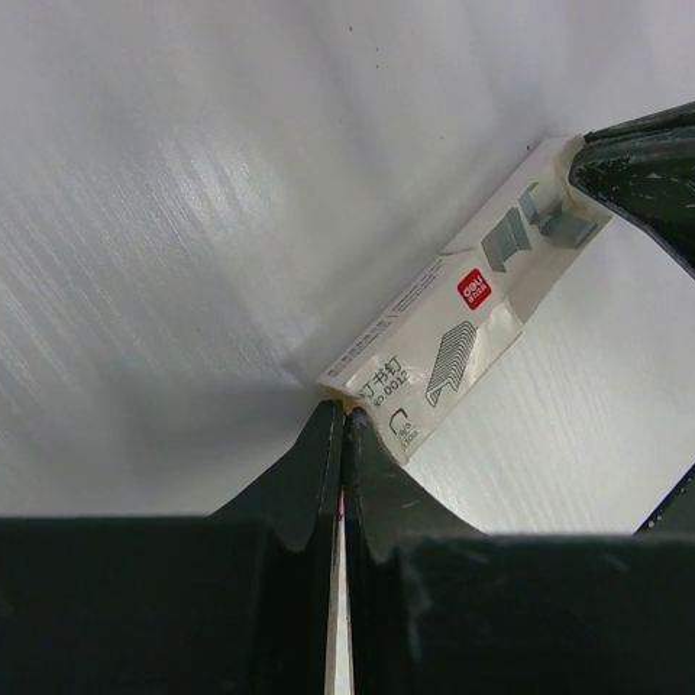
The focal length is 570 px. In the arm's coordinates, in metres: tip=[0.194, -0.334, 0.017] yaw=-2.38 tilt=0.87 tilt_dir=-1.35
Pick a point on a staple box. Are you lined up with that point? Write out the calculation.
Staple box: at (439, 348)
Spot straight below the gripper: (334, 418)
Gap right in the picture ≈ 0.021 m
Gap up in the picture ≈ 0.020 m
Picture right, in the arm's axes = (cos(yaw), sin(yaw)) = (cos(-2.38), sin(-2.38)) = (-0.724, -0.690)
Picture up, in the arm's axes = (-sin(yaw), cos(yaw)) = (0.690, -0.724)
Move = gap right · picture right + gap up · picture up = 0.021 · (-0.724, -0.690) + 0.020 · (0.690, -0.724) = (-0.001, -0.029) m
New position = tip + move = (0.194, -0.334) + (-0.001, -0.029) = (0.193, -0.363) m
Length of the move = √((-0.001)² + (-0.029)²) = 0.029 m
Lined up (within 0.02 m)? 0.029 ≥ 0.02, so no
